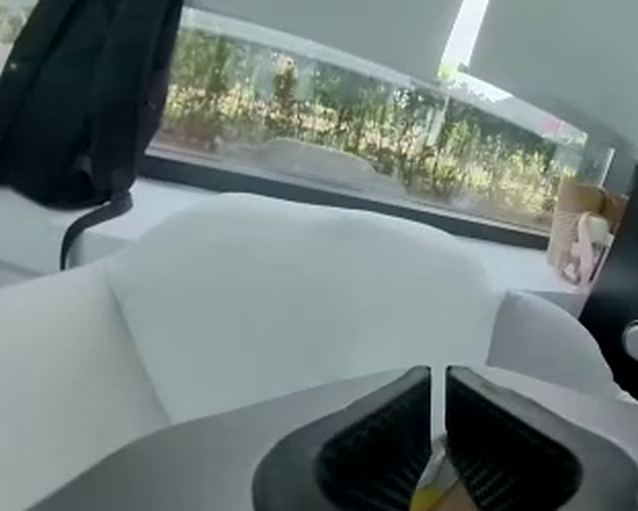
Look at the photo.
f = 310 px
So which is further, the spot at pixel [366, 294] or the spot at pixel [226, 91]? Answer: Farther: the spot at pixel [226, 91]
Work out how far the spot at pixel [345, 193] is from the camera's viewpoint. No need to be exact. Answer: The depth is 74cm.
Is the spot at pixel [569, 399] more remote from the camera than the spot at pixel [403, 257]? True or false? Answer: false
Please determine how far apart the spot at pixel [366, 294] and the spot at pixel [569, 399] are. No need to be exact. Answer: I get 30cm.
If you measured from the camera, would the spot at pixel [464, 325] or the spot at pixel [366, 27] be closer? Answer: The spot at pixel [464, 325] is nearer.
